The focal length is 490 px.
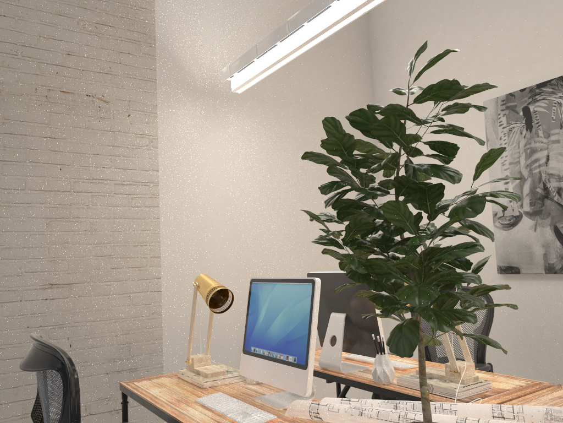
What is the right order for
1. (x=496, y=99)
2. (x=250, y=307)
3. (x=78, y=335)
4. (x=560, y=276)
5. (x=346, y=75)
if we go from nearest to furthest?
(x=250, y=307), (x=78, y=335), (x=560, y=276), (x=496, y=99), (x=346, y=75)

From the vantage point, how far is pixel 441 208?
3.74ft

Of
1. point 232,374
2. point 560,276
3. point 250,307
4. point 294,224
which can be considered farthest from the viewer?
point 294,224

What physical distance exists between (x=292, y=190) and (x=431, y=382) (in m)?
2.03

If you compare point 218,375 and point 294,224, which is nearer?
point 218,375

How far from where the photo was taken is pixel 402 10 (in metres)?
4.04

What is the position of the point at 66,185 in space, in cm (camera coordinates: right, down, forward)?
(-125, -19, 283)

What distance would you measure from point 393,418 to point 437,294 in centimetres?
77

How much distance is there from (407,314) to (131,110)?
8.55 feet

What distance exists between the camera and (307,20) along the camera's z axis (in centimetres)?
236

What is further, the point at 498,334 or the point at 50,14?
the point at 498,334

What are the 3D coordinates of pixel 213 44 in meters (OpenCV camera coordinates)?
(-0.48, -1.24, 3.46)

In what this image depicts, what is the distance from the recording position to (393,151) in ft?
13.5

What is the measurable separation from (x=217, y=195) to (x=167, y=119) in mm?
601

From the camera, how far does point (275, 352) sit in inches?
74.8

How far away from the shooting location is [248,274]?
3442mm

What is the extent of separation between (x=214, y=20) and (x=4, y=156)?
5.58ft

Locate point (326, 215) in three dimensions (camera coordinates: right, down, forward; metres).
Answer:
(0.12, -0.01, 1.31)

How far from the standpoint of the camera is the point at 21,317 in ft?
8.64

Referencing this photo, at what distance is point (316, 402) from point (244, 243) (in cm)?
189

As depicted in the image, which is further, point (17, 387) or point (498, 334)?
point (498, 334)

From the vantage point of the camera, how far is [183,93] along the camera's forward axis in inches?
130

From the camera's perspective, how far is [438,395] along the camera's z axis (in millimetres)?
1910
